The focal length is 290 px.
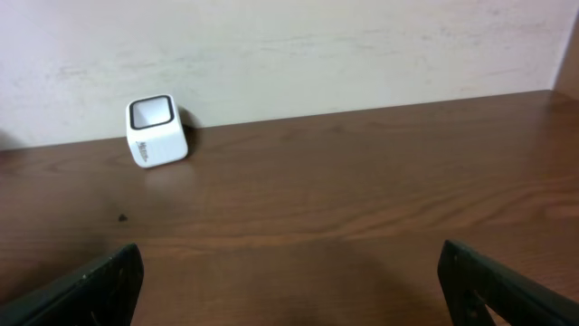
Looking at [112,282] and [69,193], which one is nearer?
[112,282]

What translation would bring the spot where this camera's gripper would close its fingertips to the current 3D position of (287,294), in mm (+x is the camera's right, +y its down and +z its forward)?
(1, 89, 178)

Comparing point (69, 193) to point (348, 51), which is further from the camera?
point (348, 51)

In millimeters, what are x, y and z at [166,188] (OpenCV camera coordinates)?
(-183, 41, 447)

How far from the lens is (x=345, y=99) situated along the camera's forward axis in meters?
0.593

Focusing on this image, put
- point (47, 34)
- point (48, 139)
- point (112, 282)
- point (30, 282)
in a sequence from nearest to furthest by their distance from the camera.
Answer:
1. point (112, 282)
2. point (30, 282)
3. point (47, 34)
4. point (48, 139)

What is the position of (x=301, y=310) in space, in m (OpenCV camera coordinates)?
(0.013, 0.131, 0.258)

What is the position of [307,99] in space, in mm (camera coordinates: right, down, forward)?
(41, -126, 591)

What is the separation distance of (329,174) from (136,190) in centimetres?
29.8

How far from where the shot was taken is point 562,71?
0.563 metres

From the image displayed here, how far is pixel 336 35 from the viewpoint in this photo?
20.84 inches

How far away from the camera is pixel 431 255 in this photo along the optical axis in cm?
28.6

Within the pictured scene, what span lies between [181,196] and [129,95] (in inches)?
11.32

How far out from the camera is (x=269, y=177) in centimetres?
43.6

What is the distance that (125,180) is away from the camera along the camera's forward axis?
0.480 meters

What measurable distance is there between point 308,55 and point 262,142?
0.600 ft

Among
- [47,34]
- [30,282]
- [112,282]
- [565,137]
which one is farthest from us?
[47,34]

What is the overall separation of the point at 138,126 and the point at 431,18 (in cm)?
54.3

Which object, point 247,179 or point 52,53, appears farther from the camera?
point 52,53

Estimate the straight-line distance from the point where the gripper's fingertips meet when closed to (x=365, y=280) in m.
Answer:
0.208

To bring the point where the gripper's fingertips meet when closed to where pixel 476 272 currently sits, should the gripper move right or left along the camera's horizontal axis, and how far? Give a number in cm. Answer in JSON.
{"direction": "right", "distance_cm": 5.0}

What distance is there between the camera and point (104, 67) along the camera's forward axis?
549 millimetres

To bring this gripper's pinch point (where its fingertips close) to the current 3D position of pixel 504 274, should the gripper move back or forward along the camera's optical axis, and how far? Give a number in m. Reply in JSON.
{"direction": "back", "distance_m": 0.027}

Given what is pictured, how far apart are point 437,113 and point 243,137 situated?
1.219 feet

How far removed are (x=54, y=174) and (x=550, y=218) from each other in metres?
0.739

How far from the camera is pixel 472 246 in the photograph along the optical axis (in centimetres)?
28.9

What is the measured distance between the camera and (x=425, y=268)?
0.275 m
